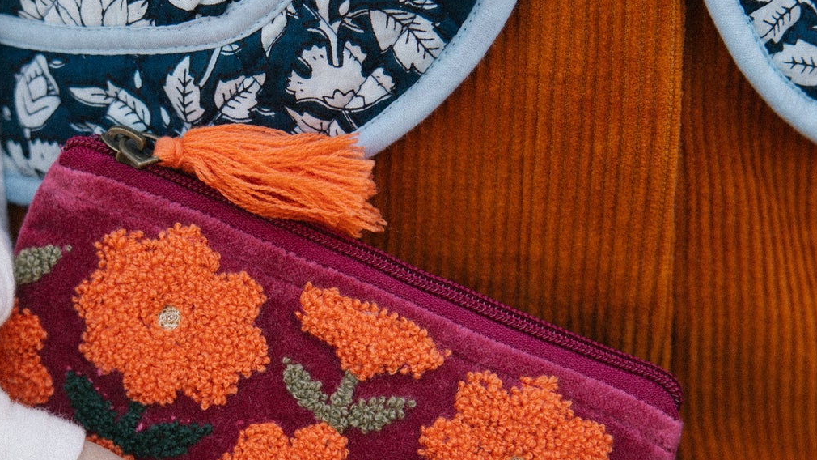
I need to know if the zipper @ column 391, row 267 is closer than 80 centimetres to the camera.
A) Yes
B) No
A

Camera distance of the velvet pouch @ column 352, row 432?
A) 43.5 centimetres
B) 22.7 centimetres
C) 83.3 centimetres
A

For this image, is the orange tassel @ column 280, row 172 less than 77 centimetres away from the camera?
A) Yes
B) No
A

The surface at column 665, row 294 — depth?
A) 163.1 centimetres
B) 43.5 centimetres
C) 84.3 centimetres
B

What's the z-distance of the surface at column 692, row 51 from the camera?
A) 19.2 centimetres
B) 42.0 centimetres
B

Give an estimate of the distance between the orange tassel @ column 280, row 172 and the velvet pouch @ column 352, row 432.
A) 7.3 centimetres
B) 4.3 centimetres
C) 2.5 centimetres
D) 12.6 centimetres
A

